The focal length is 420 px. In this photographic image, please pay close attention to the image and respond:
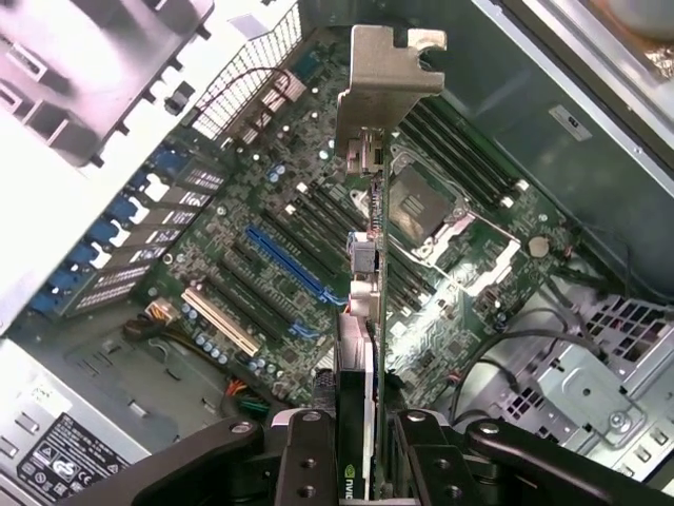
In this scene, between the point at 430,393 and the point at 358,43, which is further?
the point at 430,393

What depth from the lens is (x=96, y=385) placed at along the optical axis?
0.265 meters

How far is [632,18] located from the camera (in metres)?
0.390

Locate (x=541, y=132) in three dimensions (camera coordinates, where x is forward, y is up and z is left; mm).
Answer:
(308, 94, -154)

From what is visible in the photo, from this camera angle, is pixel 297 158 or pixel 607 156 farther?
pixel 297 158

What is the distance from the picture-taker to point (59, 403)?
24.6 centimetres

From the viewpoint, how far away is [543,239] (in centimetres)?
38.2

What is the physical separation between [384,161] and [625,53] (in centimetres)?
41.0

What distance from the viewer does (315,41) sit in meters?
0.358

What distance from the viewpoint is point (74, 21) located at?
0.380 m

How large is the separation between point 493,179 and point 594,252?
12.7cm

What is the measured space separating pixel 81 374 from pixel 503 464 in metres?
0.265

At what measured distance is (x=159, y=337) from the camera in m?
0.367

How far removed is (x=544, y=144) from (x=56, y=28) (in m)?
0.443

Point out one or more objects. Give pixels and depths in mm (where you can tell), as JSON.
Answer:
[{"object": "gpu", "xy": [363, 348]}, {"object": "CPU socket", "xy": [421, 206], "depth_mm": 383}]

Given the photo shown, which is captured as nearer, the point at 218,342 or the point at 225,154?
the point at 225,154

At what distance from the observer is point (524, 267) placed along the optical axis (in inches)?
15.37

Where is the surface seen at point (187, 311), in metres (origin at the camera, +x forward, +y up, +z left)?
(0.387, -0.050, 0.138)
